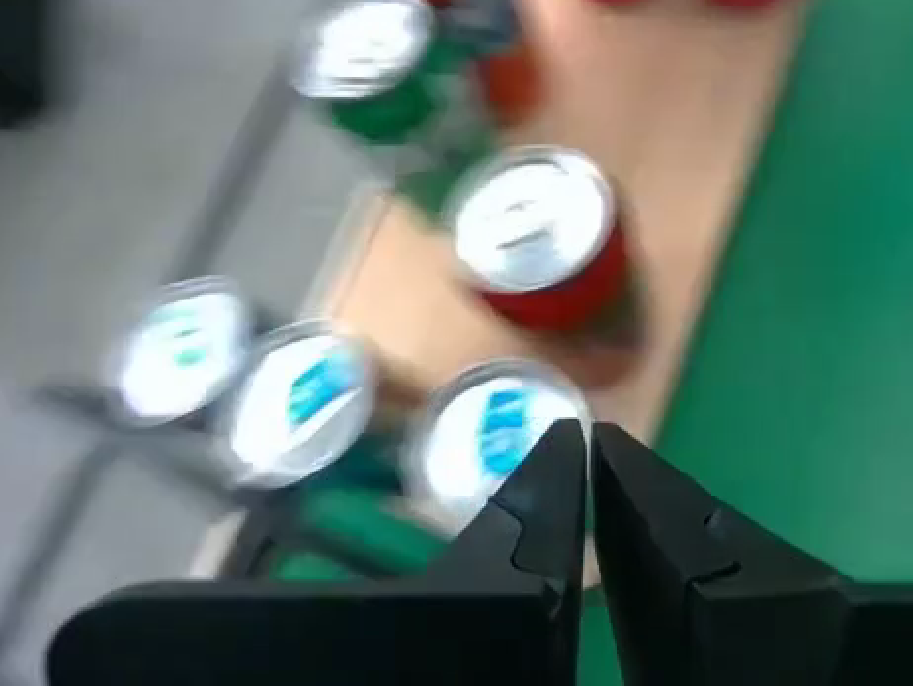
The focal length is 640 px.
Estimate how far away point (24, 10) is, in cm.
191.6
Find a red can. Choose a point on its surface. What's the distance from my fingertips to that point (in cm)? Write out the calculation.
Where the fingertips would meet: pixel (586, 447), depth ≈ 11.0 cm
Red can: pixel (536, 208), depth ≈ 21.4 cm
Forward = object depth − fingertip depth = 21.4 − 11.0 = 10.4 cm
Right of the fingertips ≈ -0.7 cm
Down from the fingertips ≈ -6.2 cm
Total distance = √(forward² + right² + down²) = √(10.4² + (-0.7)² + (-6.2)²) = 12.1 cm
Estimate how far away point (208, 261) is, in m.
1.57
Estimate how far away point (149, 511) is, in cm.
140.4
